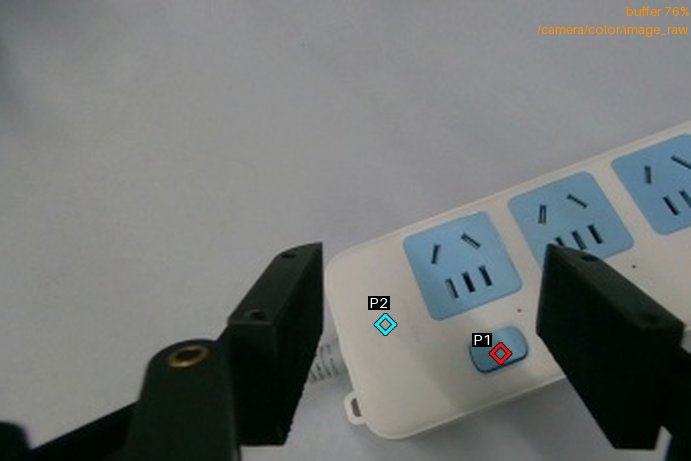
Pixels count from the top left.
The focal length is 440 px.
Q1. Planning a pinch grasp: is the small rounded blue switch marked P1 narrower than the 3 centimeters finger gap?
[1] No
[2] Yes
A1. 2

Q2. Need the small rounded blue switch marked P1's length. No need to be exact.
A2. 2 centimeters

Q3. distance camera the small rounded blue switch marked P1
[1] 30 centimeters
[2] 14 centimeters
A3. 2

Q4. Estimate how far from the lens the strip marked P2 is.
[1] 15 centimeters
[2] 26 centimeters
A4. 1

